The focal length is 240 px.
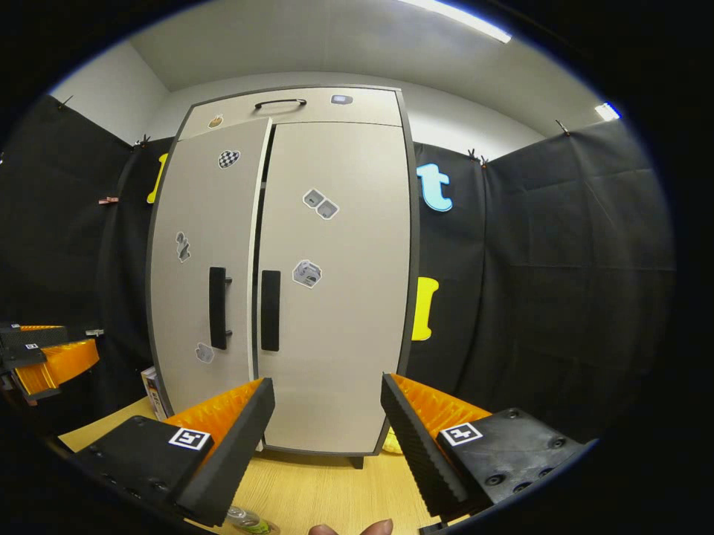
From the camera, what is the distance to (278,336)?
347 millimetres

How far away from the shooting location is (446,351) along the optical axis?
103.2cm

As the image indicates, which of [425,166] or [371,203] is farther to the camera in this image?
[425,166]

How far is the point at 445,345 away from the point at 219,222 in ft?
3.542

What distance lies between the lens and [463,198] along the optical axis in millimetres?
1069

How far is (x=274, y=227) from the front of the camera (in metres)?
0.357

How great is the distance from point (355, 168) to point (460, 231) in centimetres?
83.6

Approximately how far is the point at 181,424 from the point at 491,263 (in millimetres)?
1213

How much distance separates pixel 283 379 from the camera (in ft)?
1.161

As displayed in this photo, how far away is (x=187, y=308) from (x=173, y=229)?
170 mm

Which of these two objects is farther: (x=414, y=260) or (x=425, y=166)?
(x=425, y=166)

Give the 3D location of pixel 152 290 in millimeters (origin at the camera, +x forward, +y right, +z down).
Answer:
(335, -390, 50)

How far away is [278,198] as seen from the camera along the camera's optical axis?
36.0 cm

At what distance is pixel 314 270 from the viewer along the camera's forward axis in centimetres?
36.4

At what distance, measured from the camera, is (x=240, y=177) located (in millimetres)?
335

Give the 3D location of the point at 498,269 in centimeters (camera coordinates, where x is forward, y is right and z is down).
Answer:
(97.8, 66.6, 0.5)

